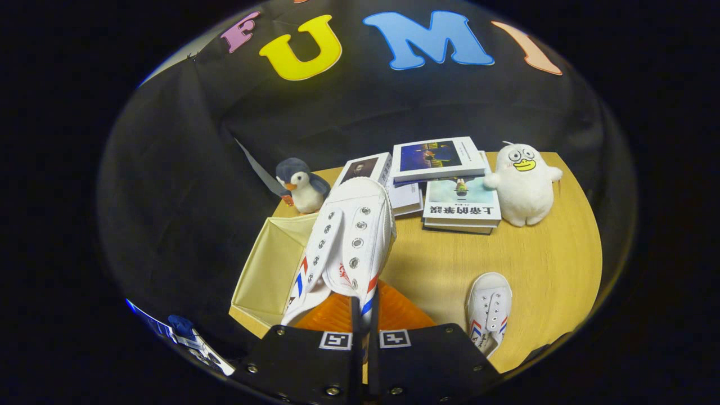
- Tell me whether the penguin plush is closer to the camera than the surface at column 341, row 174. (yes/no)
Don't guess: give N/A if it isn't shown.
- yes
- Do you have the open cream storage box in sight? (yes/no)
- yes
- Give an estimate of the distance between the surface at column 236, row 160 and the surface at column 400, row 80. Roughly is fine.
- About 95 centimeters, straight-line.
